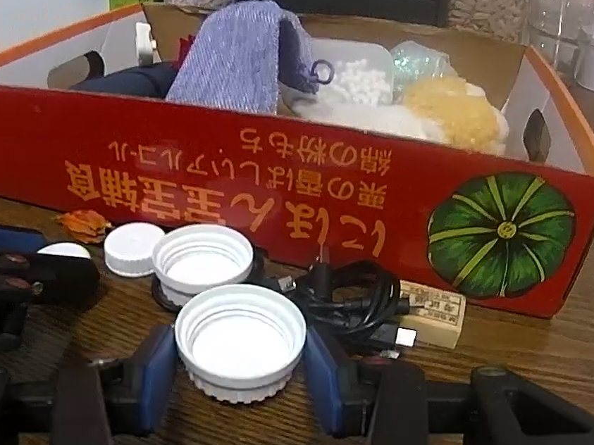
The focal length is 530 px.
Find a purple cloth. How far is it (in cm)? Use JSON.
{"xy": [240, 64], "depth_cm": 25.2}
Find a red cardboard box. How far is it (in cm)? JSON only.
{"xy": [212, 198], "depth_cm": 22.1}
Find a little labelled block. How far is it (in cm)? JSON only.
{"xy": [434, 317], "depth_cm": 18.4}
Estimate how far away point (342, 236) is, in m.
0.208
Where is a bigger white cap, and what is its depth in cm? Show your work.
Pixel: (240, 339)
Endpoints: (221, 400), (254, 284)
Span in the image = √((254 - 221)² + (400 - 284)²) = 121 px
Physical span ≈ 3.6 cm
Depth = focal length × physical span / span in the image = 530 × 3.6 / 121 = 15.8 cm
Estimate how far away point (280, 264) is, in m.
0.228
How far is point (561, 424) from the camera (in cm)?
6.8
